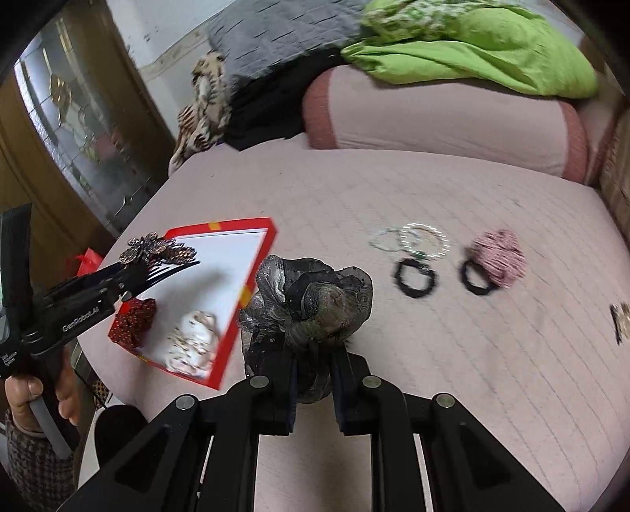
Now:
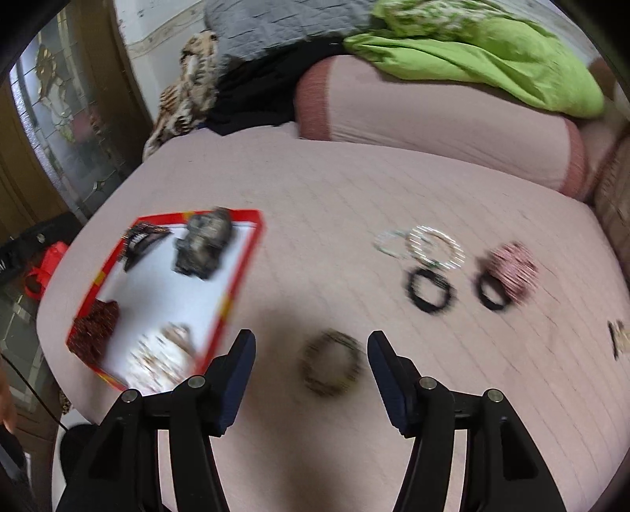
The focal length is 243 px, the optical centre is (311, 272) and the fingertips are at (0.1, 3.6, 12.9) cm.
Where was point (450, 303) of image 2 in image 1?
[434, 288]
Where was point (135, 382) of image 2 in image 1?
[171, 358]
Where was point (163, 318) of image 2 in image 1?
[193, 308]
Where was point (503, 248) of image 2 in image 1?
[486, 236]
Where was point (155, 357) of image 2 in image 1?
[187, 337]
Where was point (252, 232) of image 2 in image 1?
[264, 236]
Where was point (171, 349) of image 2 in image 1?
[199, 328]
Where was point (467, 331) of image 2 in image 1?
[450, 313]
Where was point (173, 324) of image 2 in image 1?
[201, 311]
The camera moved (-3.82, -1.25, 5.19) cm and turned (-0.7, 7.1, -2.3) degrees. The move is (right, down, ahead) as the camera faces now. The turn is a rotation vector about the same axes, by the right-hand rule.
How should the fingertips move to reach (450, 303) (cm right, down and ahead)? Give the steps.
Same point in image 1: (434, 288)
Lens distortion: too large to triangulate
Depth ≈ 23.3 cm
Right of the camera ≈ 15.2 cm
Down from the camera ≈ 3.4 cm
From the fingertips = (right, down, depth) - fingertips = (15.2, 3.4, 23.3) - (0.1, 3.6, 12.9) = (15.1, -0.2, 10.4) cm
Between the fingers? no
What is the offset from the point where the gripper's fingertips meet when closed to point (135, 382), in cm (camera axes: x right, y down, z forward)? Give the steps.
Same point in image 1: (171, 358)
Lens distortion: too large to triangulate
Depth ≈ 17.6 cm
Right of the camera ≈ -17.6 cm
Down from the camera ≈ 11.0 cm
From the fingertips = (right, down, depth) - fingertips = (-17.6, 11.0, 17.6) - (0.1, 3.6, 12.9) = (-17.7, 7.4, 4.7) cm
Between the fingers? no
